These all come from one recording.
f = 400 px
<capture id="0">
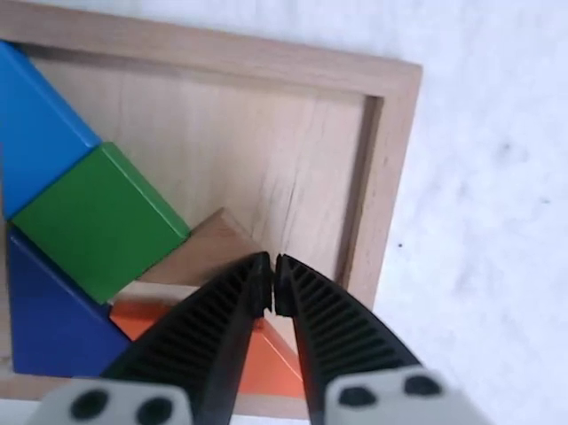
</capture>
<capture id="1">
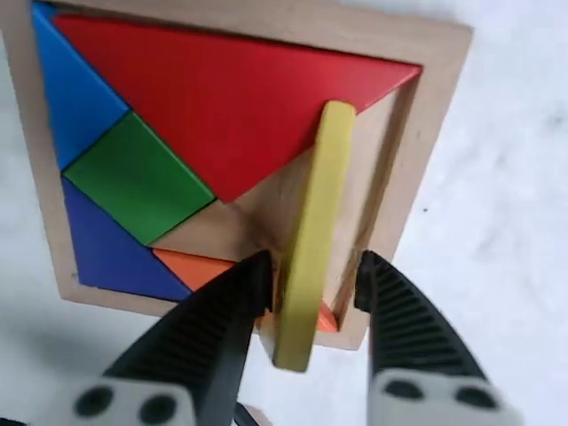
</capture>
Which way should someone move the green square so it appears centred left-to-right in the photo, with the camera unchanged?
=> Right.
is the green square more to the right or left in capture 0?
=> Left.
